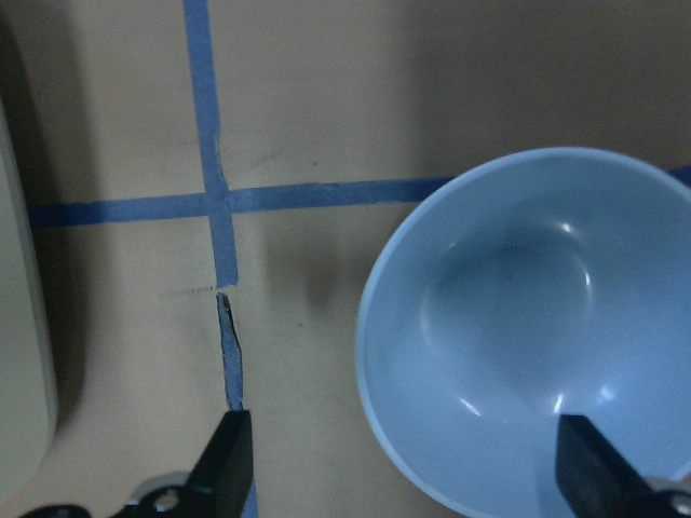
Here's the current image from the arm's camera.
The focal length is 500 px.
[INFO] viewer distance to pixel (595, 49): 19.9 cm
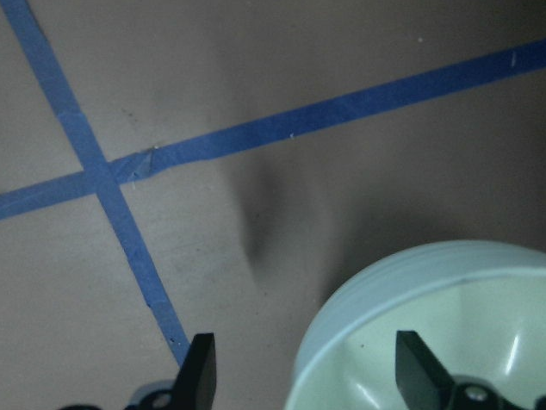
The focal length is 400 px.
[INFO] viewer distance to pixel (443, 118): 15.1 cm
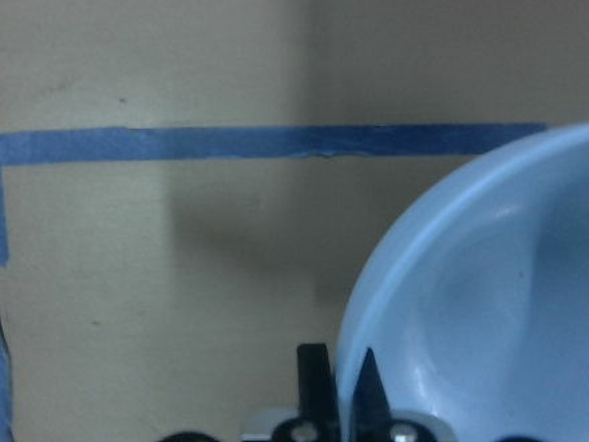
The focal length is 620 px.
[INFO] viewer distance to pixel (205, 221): 21.1 cm
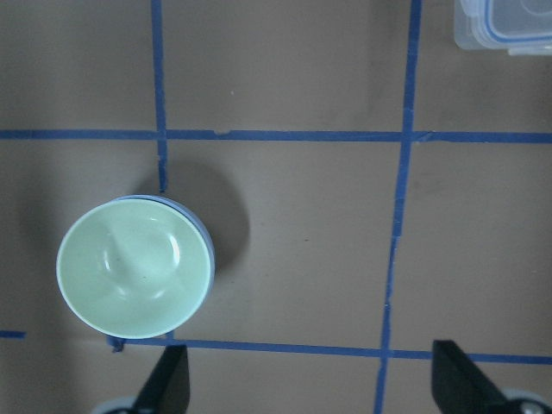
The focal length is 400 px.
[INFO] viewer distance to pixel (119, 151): 42.0 cm
